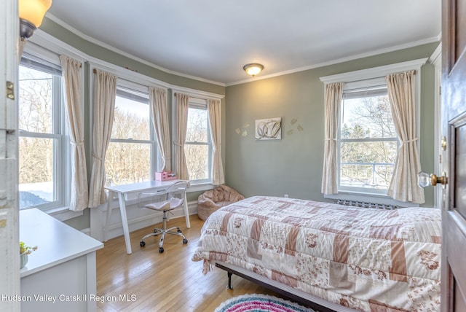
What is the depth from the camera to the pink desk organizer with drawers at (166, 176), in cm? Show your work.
Edge pixels: (154, 176), (176, 176)
Real span across the line of sight ≈ 34.5 cm
Span in the image = 176 - 154 = 22 px
Focal length ≈ 210 px
Depth = focal length * real span / span in the image = 210 * 34.5 / 22 = 329.3 cm
